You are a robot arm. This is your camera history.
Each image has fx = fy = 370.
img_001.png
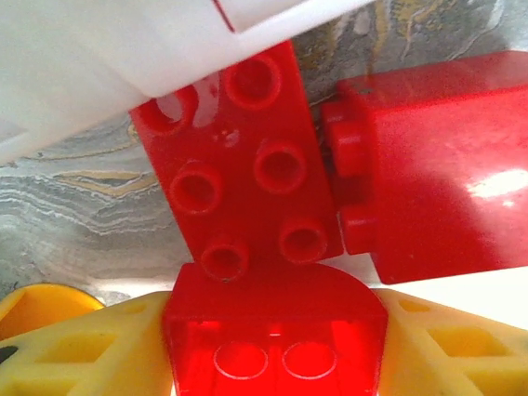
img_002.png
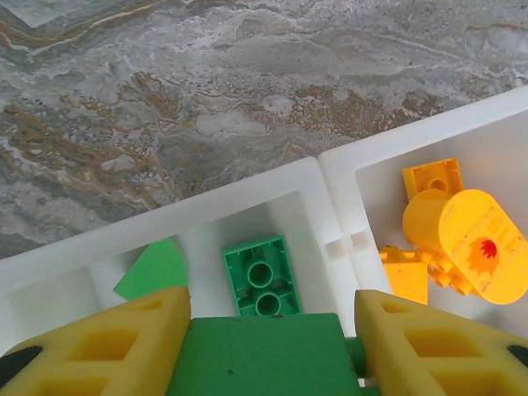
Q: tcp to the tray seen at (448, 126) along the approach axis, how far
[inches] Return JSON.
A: {"result_in": 2.7}
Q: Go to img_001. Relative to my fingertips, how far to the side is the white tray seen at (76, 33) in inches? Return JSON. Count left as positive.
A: {"left_in": 0.8}
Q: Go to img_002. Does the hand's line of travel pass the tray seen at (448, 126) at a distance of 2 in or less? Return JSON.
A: {"result": false}
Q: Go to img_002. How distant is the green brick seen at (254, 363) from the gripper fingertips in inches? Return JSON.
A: {"result_in": 0.7}
